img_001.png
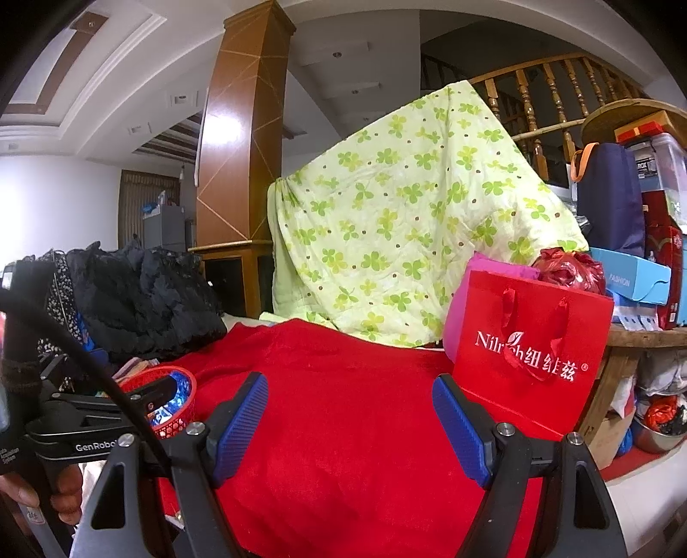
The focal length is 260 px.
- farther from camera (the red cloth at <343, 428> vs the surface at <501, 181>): surface at <501, 181>
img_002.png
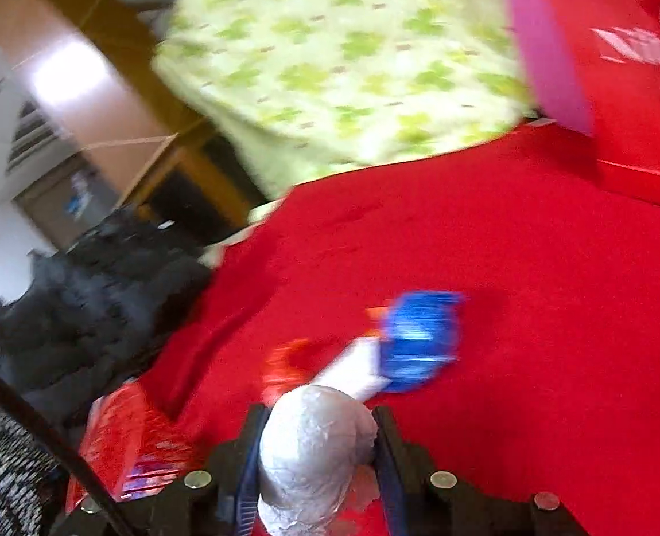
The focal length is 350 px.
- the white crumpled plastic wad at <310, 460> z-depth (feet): 0.3
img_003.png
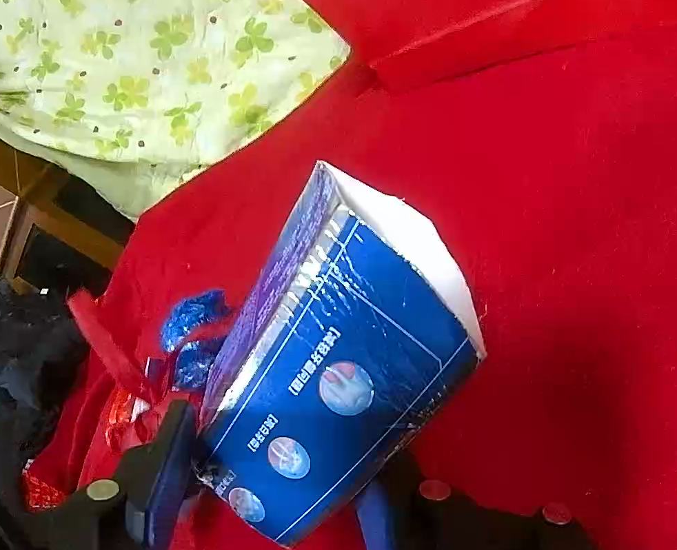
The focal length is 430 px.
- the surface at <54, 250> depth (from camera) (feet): 3.5
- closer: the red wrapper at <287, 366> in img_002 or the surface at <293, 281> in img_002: red wrapper at <287, 366> in img_002
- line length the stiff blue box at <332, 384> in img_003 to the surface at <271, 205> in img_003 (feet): 1.5
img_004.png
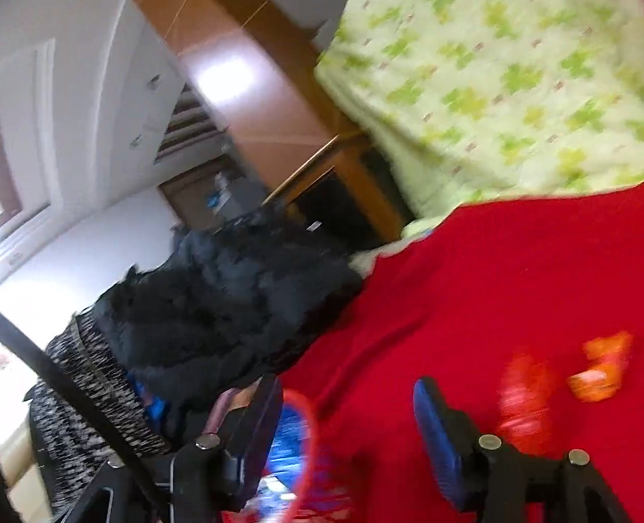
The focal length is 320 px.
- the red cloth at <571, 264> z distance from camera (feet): 1.3
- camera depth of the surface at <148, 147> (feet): 11.3
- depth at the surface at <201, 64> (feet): 3.6
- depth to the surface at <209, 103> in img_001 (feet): 3.6
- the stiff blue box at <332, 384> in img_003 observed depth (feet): 0.3
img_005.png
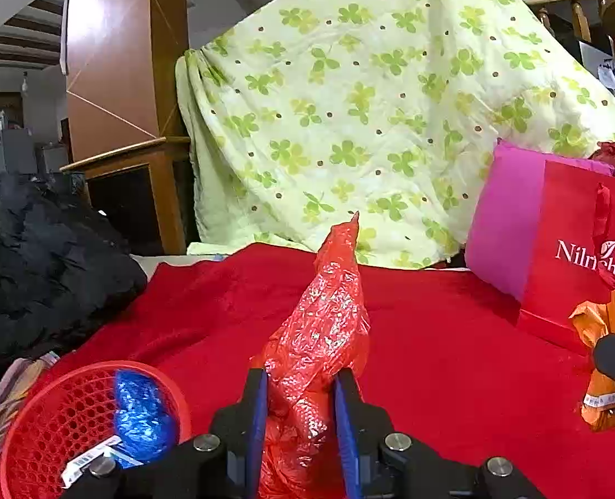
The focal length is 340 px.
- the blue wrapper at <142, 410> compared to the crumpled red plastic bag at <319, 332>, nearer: crumpled red plastic bag
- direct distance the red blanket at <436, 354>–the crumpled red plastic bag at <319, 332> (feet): 1.7
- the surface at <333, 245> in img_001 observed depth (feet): 4.2
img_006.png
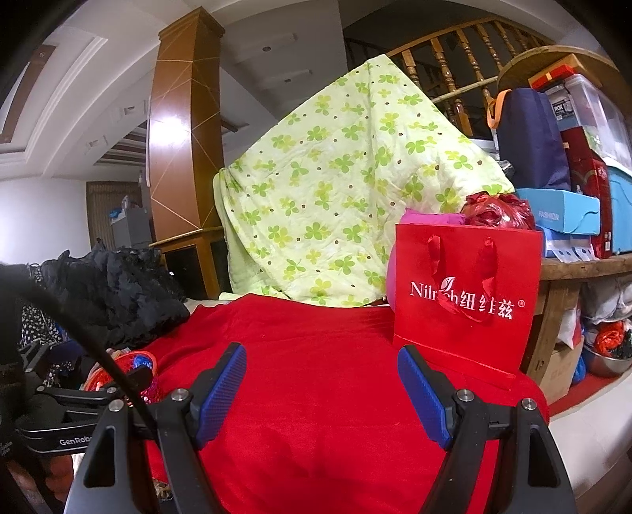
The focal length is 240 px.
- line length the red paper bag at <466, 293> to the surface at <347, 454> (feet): 1.3
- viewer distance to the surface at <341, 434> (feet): 1.3
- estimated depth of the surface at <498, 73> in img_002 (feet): 2.3
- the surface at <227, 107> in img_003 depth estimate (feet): 2.9
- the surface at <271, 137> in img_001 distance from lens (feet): 4.3
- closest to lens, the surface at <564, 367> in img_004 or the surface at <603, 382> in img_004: surface at <603, 382> in img_004
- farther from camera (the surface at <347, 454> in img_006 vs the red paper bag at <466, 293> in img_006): red paper bag at <466, 293> in img_006
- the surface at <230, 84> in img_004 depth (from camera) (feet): 3.5
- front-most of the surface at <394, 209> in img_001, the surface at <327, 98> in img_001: surface at <394, 209> in img_001
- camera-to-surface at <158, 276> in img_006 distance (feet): 3.5
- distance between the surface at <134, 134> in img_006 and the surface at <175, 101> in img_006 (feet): 9.0
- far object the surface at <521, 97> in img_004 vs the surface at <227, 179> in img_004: surface at <227, 179> in img_004
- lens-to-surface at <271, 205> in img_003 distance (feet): 1.7
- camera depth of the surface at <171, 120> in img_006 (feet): 3.4
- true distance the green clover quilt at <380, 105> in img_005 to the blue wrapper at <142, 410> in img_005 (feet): 3.7
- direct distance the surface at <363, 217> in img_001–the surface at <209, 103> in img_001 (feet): 4.1
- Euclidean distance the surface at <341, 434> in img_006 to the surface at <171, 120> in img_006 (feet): 5.6
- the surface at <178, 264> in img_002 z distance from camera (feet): 2.7
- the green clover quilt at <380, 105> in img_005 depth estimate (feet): 3.6
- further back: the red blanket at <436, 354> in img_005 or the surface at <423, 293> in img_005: surface at <423, 293> in img_005
